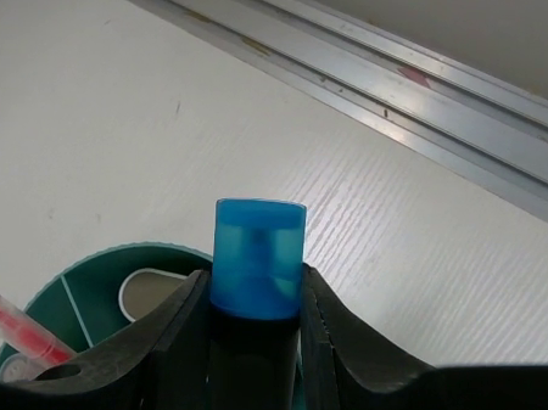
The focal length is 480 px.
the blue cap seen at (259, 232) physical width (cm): 2.5
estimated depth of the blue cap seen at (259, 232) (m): 0.128
